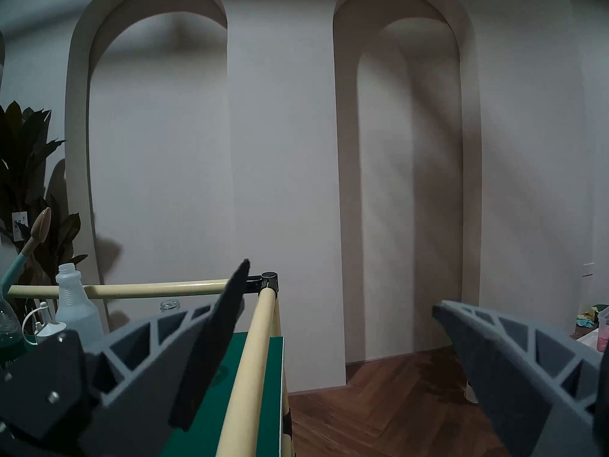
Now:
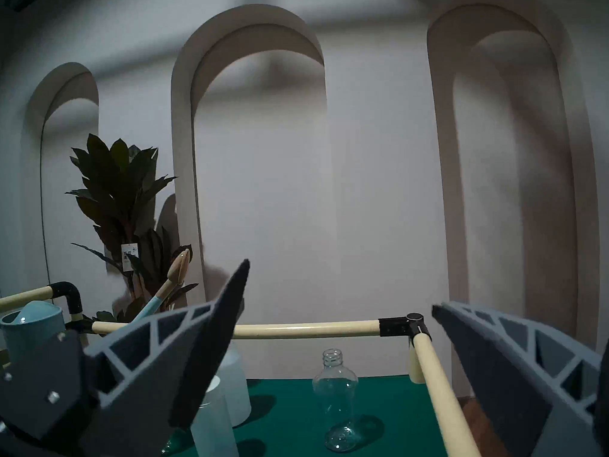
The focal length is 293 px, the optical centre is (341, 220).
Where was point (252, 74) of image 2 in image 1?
[156, 35]
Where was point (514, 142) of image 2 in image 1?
[411, 125]
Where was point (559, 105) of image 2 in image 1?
[456, 93]
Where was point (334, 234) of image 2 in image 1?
[233, 205]
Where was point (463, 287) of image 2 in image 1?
[357, 259]
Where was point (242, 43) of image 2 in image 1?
[148, 3]
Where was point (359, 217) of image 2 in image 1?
[256, 188]
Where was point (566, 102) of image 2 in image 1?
[463, 92]
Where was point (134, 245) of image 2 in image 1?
[24, 214]
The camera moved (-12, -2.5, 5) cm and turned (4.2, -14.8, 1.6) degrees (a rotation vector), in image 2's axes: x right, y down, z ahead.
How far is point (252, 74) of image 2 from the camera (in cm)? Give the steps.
In image 1: (156, 35)
Lens distortion: too large to triangulate
Depth by eye ≈ 155.9 cm
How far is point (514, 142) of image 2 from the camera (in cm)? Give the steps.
In image 1: (411, 125)
Lens distortion: too large to triangulate
Depth by eye ≈ 148.2 cm
